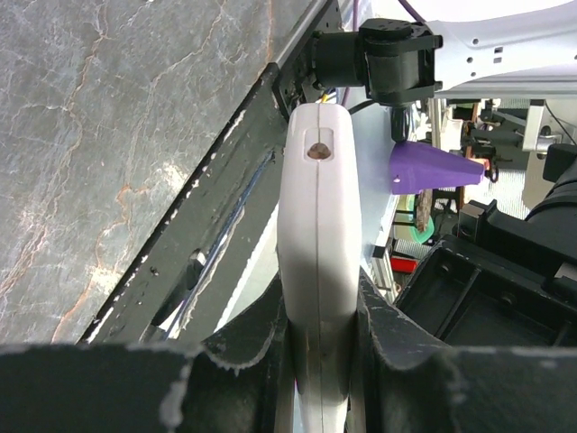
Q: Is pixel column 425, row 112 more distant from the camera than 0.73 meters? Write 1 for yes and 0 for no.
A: 1
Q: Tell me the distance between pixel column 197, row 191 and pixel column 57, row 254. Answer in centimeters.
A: My estimate is 12.1 centimeters.
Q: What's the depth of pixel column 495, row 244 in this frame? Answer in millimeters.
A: It's about 168 millimeters away.
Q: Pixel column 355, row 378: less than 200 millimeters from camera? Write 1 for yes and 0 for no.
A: 1
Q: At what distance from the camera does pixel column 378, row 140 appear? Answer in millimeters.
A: 778 millimeters.
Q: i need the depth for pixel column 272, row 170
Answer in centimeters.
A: It's about 43.3 centimeters away.
